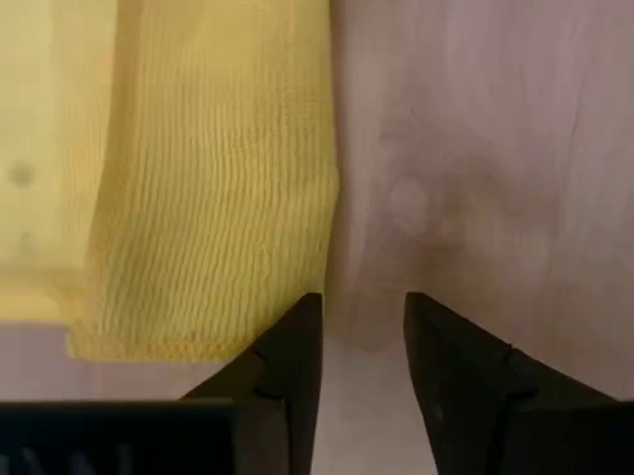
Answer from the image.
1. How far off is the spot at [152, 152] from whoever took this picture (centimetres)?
It's about 11.7 centimetres away.
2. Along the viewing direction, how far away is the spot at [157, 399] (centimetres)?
Maybe 13.9 centimetres.
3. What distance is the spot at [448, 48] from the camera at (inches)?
4.2 inches or so.
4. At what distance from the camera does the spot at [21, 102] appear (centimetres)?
Roughly 14.8 centimetres from the viewpoint.
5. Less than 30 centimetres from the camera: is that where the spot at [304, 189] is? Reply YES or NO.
YES
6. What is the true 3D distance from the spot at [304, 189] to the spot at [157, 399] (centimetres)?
I get 8.6 centimetres.
